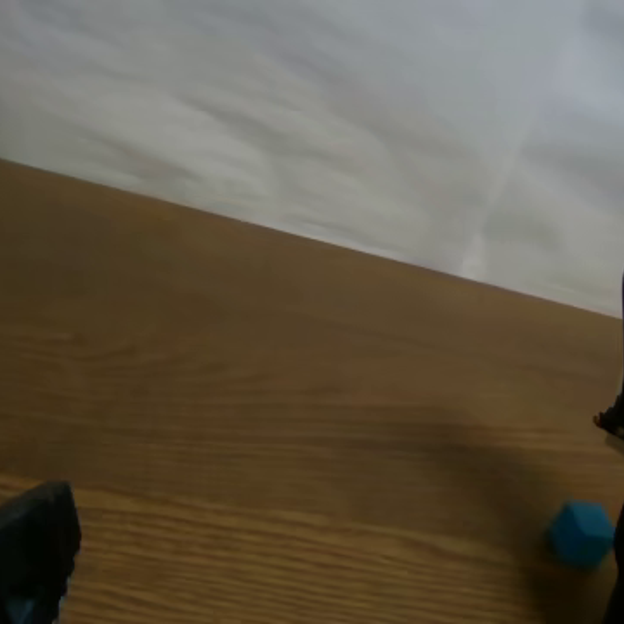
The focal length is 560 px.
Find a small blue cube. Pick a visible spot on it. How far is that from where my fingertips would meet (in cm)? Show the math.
Where the fingertips would meet: pixel (341, 521), depth ≈ 9.6 cm
Small blue cube: pixel (581, 531), depth ≈ 33.5 cm
Forward = object depth - fingertip depth = 33.5 - 9.6 = 23.9 cm
Right of the fingertips ≈ 14.5 cm
Down from the fingertips ≈ 9.5 cm
Straight-line distance = sqrt(forward^2 + right^2 + down^2) = sqrt(23.9^2 + 14.5^2 + 9.5^2) = 29.5 cm
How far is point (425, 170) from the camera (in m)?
0.609
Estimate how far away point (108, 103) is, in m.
0.547
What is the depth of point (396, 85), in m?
0.560
